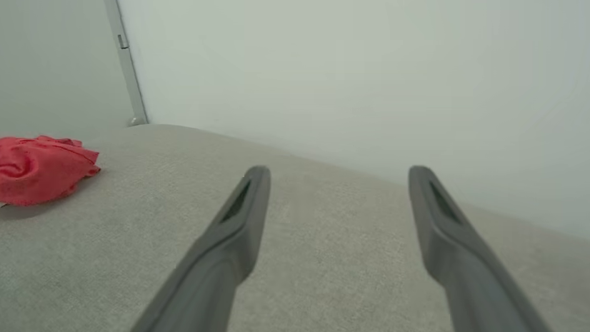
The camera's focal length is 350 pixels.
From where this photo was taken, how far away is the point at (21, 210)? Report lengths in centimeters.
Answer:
43.5 cm
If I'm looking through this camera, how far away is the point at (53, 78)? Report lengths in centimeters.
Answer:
85.7 cm
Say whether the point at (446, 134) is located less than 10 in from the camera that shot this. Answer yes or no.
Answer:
No
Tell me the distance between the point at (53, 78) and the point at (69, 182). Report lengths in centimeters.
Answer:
55.4 cm
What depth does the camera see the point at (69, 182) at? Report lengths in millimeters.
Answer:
445 mm
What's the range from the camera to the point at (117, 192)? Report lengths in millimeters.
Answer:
458 mm
